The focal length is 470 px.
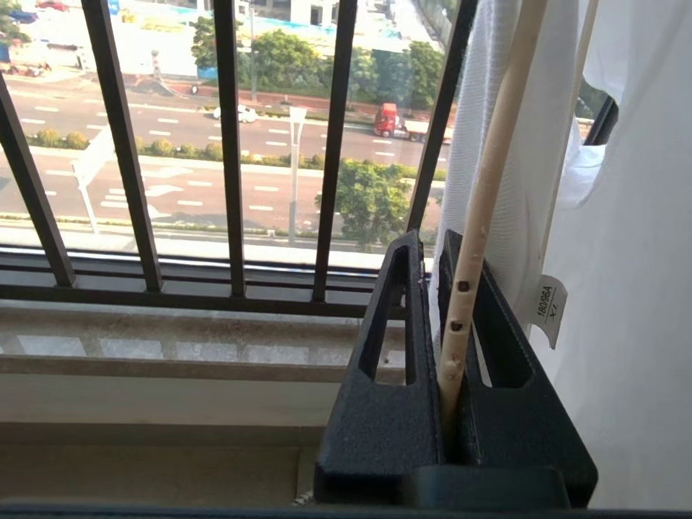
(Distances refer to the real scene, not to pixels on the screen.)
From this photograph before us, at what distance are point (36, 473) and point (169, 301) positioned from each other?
43.2 cm

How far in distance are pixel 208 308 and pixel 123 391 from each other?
0.659ft

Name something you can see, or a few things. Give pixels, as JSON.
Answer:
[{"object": "cream wire hanger", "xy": [490, 166]}]

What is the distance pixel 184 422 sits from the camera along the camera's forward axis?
89.9cm

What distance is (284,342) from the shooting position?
2.650 feet

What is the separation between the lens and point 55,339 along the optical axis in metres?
0.777

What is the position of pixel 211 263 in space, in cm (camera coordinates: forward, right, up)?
(86.2, -23.8, -0.8)

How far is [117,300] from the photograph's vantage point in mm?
792

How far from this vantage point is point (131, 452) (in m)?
0.934

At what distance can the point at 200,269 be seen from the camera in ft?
2.793

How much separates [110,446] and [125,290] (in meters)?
0.363

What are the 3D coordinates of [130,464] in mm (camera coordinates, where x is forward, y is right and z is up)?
(918, -405, -390)

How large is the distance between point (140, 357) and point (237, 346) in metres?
0.146

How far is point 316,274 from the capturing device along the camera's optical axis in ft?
2.672

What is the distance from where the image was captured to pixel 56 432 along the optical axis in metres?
0.907
